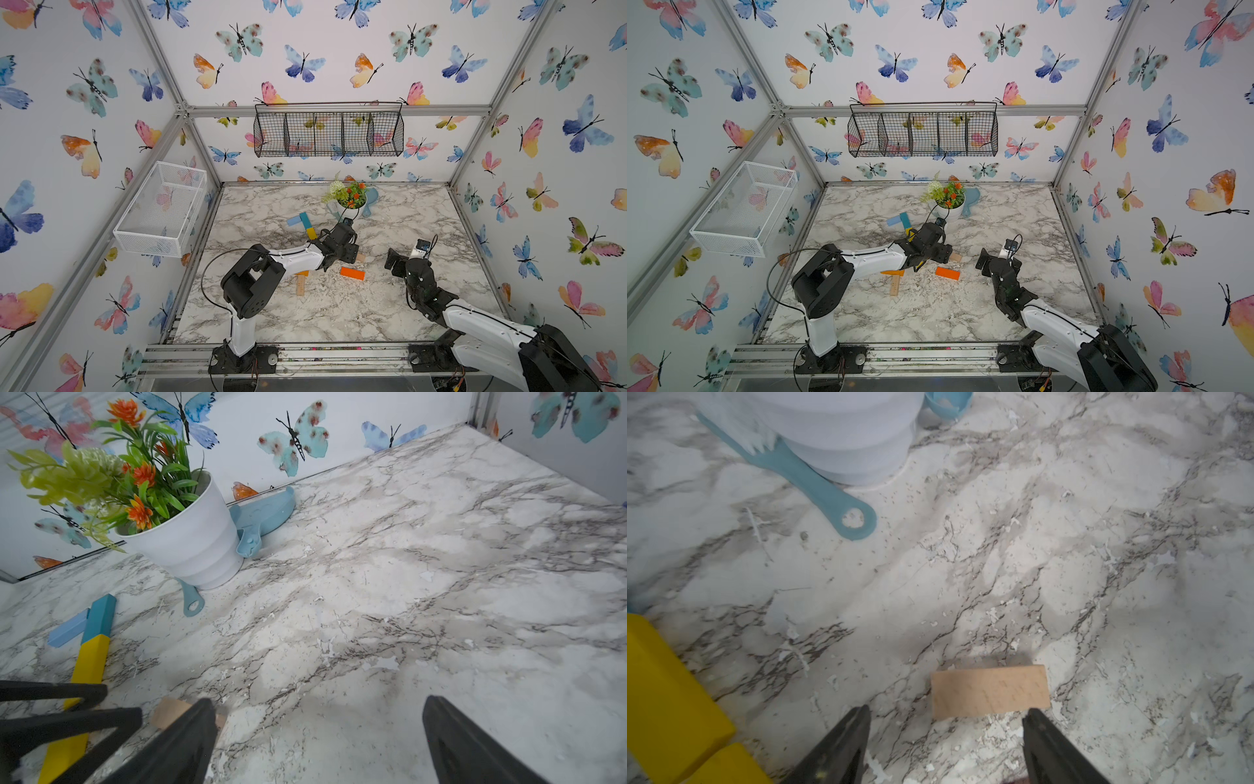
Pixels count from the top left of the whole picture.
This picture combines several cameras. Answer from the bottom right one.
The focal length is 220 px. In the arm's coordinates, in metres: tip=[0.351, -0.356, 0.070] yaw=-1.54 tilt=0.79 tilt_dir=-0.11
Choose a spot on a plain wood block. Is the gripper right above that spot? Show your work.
Plain wood block: at (990, 693)
Spot straight below the gripper: (934, 702)
Error right in the image ≈ 0.035 m
Error up in the image ≈ 0.004 m
Image right, in the arm's axes = (cos(yaw), sin(yaw)) = (cos(-1.54), sin(-1.54)) = (0.031, -1.000)
Image up, in the arm's axes = (-sin(yaw), cos(yaw)) = (1.000, 0.031)
Move = error right · image right + error up · image up = 0.035 · (0.031, -1.000) + 0.004 · (1.000, 0.031) = (0.005, -0.035) m
New position = tip + move = (0.351, -0.356) + (0.005, -0.035) = (0.356, -0.391) m
Distance to move = √(0.005² + (-0.035)²) = 0.035 m
Lined up (within 0.02 m)? 0.035 ≥ 0.02, so no
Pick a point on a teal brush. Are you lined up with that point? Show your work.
Teal brush: at (802, 473)
Spot straight below the gripper: (934, 702)
Error right in the image ≈ -0.101 m
Error up in the image ≈ 0.150 m
Image right, in the arm's axes = (cos(yaw), sin(yaw)) = (cos(-1.54), sin(-1.54)) = (0.031, -1.000)
Image up, in the arm's axes = (-sin(yaw), cos(yaw)) = (1.000, 0.031)
Move = error right · image right + error up · image up = -0.101 · (0.031, -1.000) + 0.150 · (1.000, 0.031) = (0.147, 0.106) m
New position = tip + move = (0.351, -0.356) + (0.147, 0.106) = (0.498, -0.250) m
Distance to move = √(0.147² + 0.106²) = 0.181 m
Lined up (within 0.02 m)? 0.181 ≥ 0.02, so no
